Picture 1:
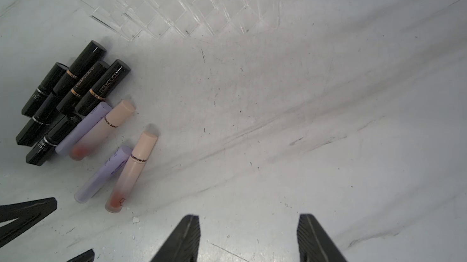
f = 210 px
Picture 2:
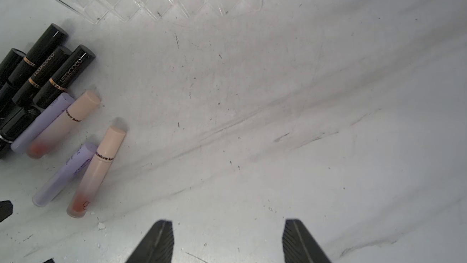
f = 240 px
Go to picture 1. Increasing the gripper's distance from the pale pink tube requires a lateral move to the right.
